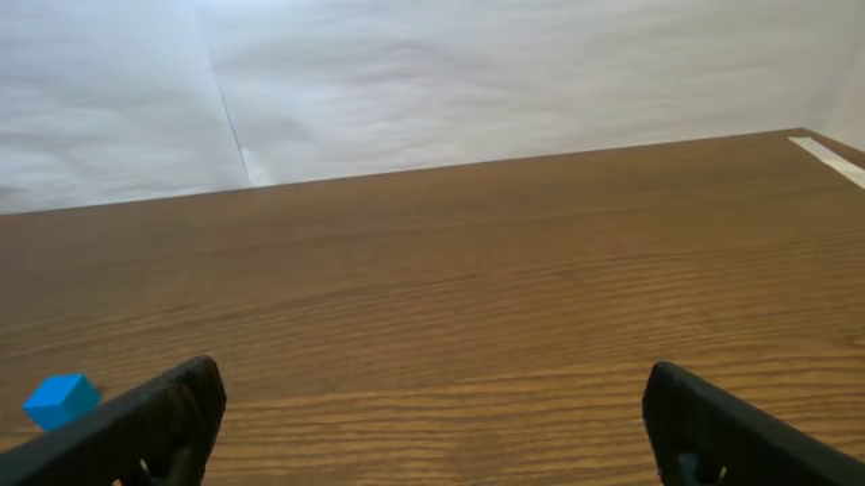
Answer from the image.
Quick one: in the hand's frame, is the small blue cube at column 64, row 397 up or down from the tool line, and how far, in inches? 6.2 inches down
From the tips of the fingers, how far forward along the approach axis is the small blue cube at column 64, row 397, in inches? 5.4 inches
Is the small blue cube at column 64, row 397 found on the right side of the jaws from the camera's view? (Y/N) N
